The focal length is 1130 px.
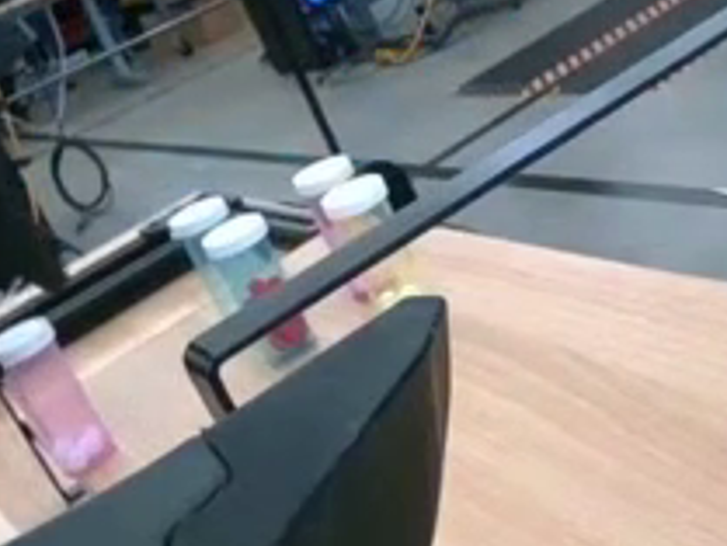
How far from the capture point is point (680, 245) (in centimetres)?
231.9

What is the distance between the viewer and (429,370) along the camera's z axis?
0.315 feet

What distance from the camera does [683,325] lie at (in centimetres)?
41.1

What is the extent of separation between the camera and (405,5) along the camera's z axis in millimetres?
4610

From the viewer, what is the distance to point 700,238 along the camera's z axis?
231.1 centimetres

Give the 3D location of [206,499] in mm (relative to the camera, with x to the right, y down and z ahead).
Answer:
(-9, 13, 70)

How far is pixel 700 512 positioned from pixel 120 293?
54.6 cm

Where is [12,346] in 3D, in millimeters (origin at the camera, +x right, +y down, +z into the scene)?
(-142, 28, 506)

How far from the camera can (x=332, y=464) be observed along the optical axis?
7.5 cm

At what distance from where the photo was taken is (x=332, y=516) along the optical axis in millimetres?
75

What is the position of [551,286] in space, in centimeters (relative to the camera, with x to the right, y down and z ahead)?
(8.1, 0.6, 48.3)

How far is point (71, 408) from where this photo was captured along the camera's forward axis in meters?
0.579

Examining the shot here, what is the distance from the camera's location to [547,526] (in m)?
0.342
